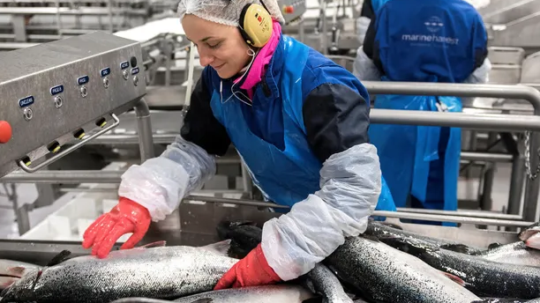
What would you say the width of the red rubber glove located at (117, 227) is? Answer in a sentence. The span of the red rubber glove located at (117, 227) from edge to edge is 0.11 meters.
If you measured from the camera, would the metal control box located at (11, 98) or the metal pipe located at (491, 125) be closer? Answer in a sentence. Depth-wise, of the metal control box located at (11, 98) and the metal pipe located at (491, 125), the nearer is the metal control box.
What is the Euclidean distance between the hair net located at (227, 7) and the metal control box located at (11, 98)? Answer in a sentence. From the hair net located at (227, 7) to the metal control box located at (11, 98) it is 0.53 meters.
